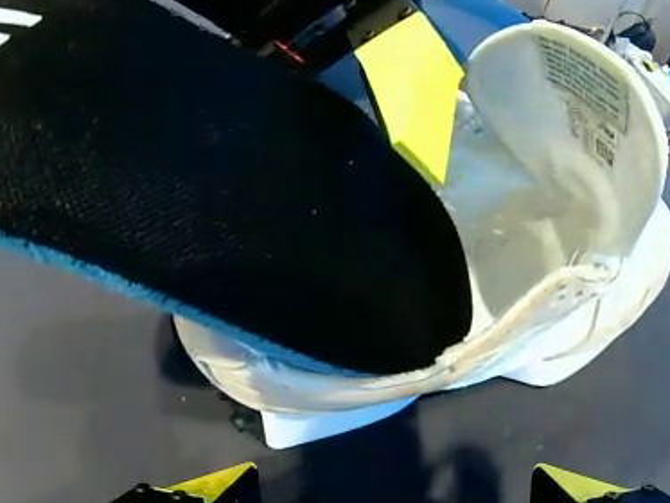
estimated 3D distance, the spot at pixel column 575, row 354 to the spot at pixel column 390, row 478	12.4 cm
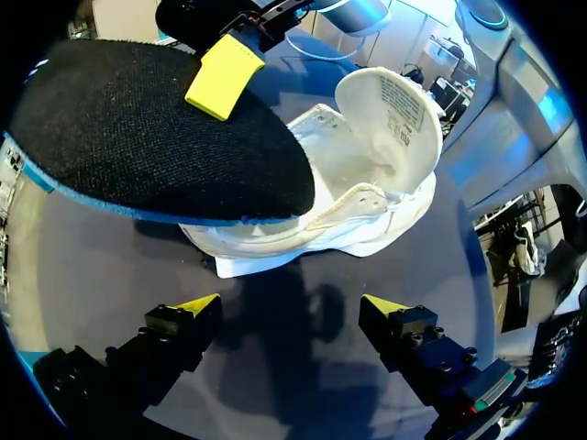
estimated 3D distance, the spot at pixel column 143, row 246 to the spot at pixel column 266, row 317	17.1 cm
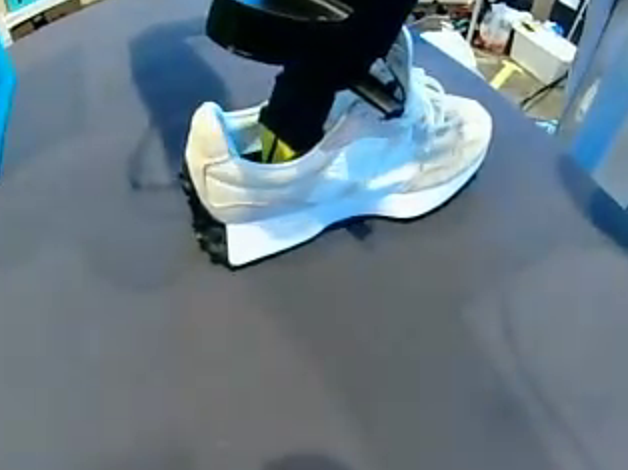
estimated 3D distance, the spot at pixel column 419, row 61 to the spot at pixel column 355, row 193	34.1 cm
